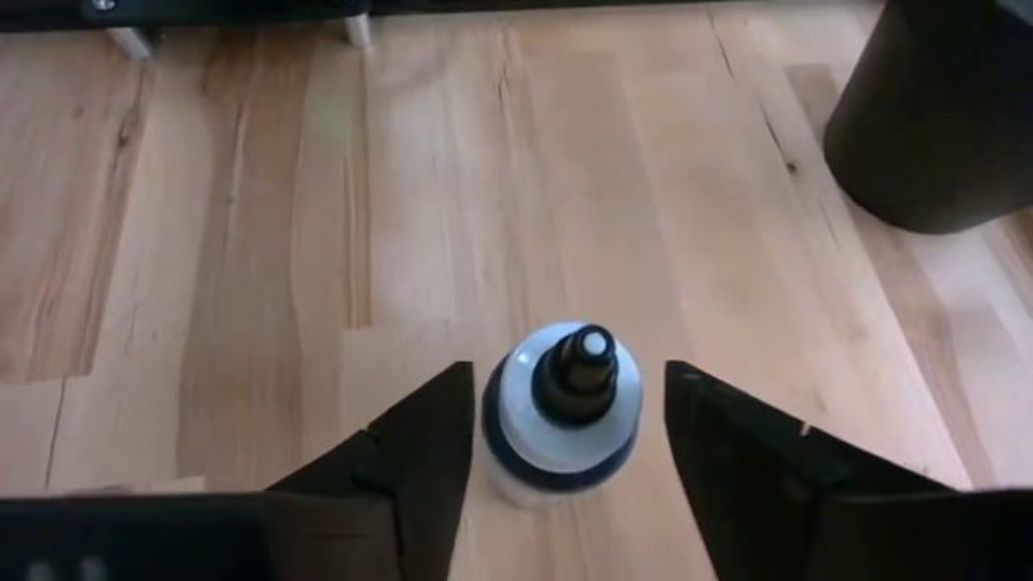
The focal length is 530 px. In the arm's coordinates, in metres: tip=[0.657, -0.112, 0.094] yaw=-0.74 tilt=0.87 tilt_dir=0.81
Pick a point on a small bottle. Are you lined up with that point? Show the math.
Small bottle: at (568, 423)
Spot straight below the gripper: (576, 381)
Gap right in the image ≈ -0.003 m
Gap up in the image ≈ -0.013 m
Image right, in the arm's axes = (cos(yaw), sin(yaw)) = (cos(-0.74), sin(-0.74)) = (0.738, -0.674)
Image up, in the arm's axes = (-sin(yaw), cos(yaw)) = (0.674, 0.738)
Move = gap right × image right + gap up × image up = -0.003 × (0.738, -0.674) + (-0.013) × (0.674, 0.738) = (-0.011, -0.008) m
Goal = tip + move = (0.657, -0.112) + (-0.011, -0.008) = (0.646, -0.120) m
Distance to move = √((-0.011)² + (-0.008)²) = 0.014 m
Lined up (within 0.02 m)? 0.014 < 0.02, so yes
